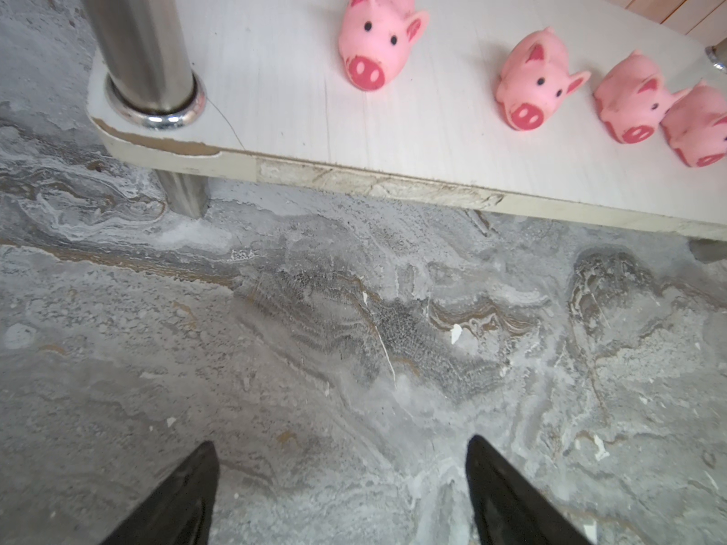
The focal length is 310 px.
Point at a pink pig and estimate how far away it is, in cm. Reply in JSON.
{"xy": [382, 25], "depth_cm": 11.8}
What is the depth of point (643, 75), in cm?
17.2
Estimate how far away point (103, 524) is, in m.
0.117
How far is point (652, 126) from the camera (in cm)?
17.6
